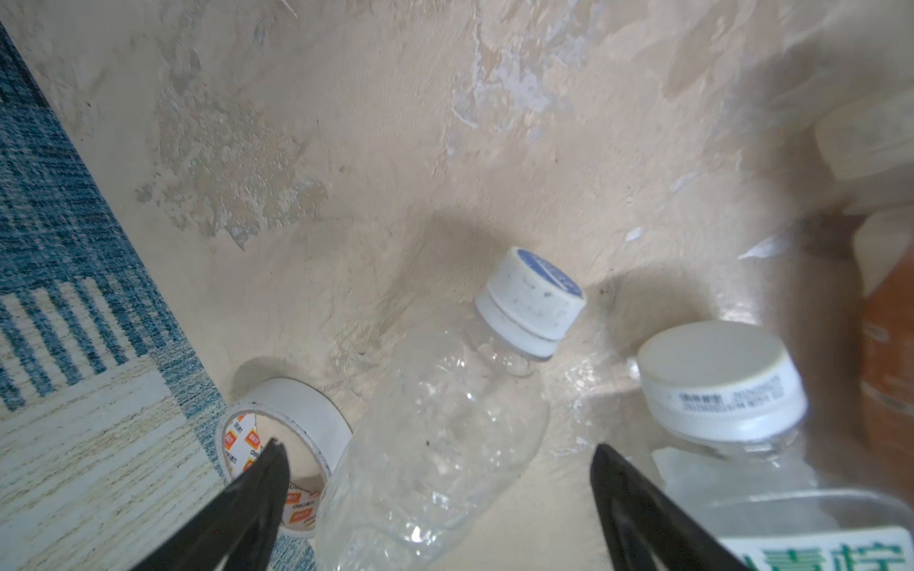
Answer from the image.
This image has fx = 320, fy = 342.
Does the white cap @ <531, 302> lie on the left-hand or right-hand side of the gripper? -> right
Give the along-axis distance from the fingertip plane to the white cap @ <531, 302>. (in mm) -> 23 mm
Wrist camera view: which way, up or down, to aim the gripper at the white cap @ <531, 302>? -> up
